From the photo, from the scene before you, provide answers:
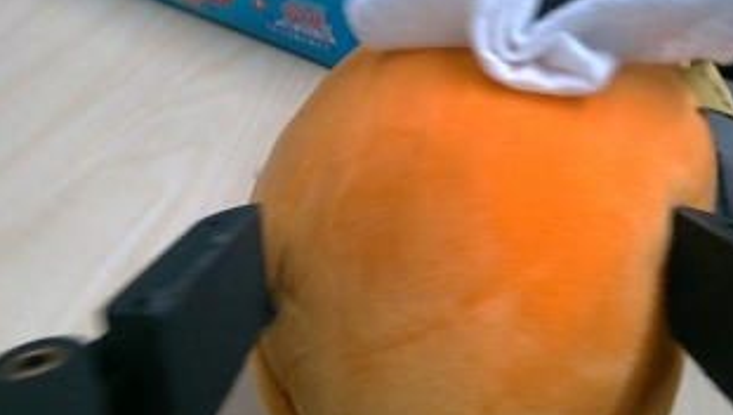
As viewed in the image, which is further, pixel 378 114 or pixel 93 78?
pixel 93 78

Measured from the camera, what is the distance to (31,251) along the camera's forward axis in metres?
0.182

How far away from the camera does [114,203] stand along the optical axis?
19.8 centimetres

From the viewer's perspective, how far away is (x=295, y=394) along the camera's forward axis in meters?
0.091

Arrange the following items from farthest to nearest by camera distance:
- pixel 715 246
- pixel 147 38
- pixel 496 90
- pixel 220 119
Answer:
pixel 147 38 > pixel 220 119 > pixel 496 90 > pixel 715 246

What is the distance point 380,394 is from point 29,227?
0.534 ft

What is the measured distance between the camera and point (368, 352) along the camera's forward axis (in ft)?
0.260

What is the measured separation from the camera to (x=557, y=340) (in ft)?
0.243

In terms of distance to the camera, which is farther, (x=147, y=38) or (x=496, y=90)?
(x=147, y=38)

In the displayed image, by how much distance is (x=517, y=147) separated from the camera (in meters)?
0.090

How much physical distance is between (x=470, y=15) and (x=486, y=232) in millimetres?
43

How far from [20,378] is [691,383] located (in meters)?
0.198

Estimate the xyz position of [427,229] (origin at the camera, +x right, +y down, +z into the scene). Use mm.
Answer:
(10, 3, 79)

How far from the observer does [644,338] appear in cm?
7.8

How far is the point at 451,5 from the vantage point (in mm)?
95

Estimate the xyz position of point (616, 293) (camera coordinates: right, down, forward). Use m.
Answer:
(0.039, 0.014, 0.077)

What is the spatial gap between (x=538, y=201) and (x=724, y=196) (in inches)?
56.10

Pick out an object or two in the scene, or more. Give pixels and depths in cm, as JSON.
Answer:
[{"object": "orange plush toy", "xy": [484, 269], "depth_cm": 7.5}, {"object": "white wipe", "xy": [578, 15], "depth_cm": 8.8}]
